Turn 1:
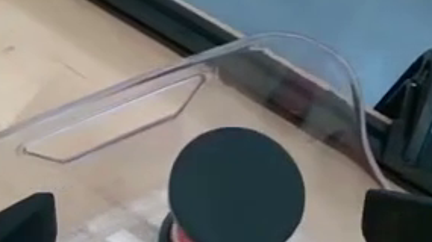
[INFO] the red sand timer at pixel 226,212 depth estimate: 16.3 cm
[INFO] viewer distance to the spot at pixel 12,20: 30.2 cm
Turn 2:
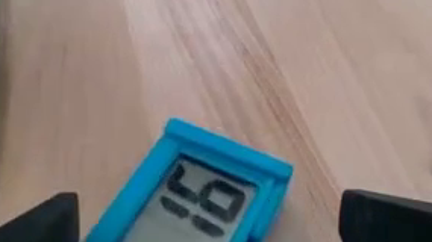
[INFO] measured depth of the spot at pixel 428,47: 17.7 cm
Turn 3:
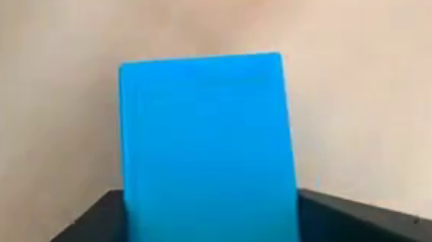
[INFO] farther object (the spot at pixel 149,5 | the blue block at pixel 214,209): The spot at pixel 149,5
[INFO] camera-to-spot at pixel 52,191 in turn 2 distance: 13.5 cm
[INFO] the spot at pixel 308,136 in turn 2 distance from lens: 15.0 cm
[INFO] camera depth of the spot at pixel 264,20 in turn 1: 139.3 cm
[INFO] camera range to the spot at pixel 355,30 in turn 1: 141.5 cm
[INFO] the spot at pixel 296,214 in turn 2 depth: 13.2 cm
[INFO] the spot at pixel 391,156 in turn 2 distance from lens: 14.5 cm
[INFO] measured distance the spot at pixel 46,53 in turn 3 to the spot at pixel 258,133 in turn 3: 5.5 cm
